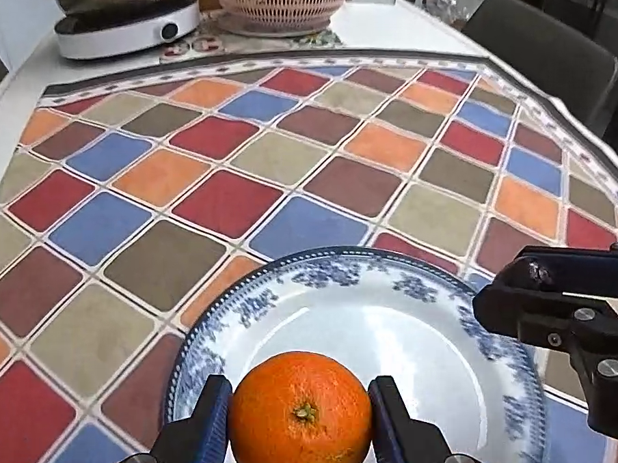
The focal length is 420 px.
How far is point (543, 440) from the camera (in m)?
0.202
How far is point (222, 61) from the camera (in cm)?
52.5
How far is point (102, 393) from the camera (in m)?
0.225
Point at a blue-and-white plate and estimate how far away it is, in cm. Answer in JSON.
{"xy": [374, 311], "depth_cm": 26.7}
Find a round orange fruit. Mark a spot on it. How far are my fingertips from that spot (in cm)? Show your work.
Where the fingertips would meet: at (299, 390), depth ≈ 13.1 cm
Round orange fruit: at (298, 412), depth ≈ 9.3 cm
Forward = object depth - fingertip depth = 9.3 - 13.1 = -3.8 cm
Right of the fingertips ≈ 0.0 cm
Down from the fingertips ≈ -0.4 cm
Total distance = sqrt(forward^2 + right^2 + down^2) = sqrt((-3.8)^2 + 0.0^2 + (-0.4)^2) = 3.8 cm
